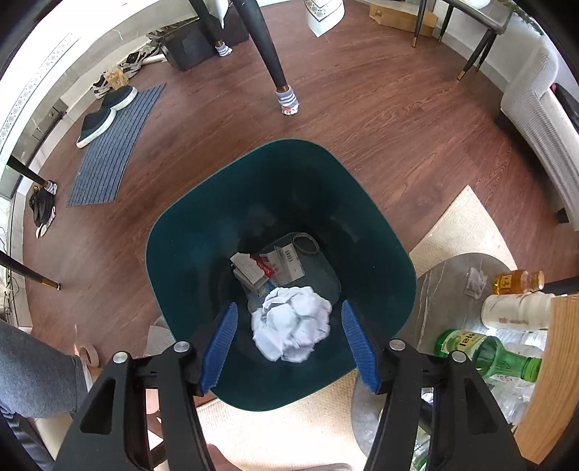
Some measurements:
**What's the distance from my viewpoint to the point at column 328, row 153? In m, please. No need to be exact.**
~0.20 m

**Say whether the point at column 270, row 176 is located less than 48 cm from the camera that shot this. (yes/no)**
Yes

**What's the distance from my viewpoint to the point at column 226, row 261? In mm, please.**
~406 mm

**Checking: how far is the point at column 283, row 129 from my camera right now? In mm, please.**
~549 mm

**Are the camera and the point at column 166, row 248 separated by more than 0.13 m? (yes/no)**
Yes

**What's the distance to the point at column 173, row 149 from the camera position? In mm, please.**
~565 mm

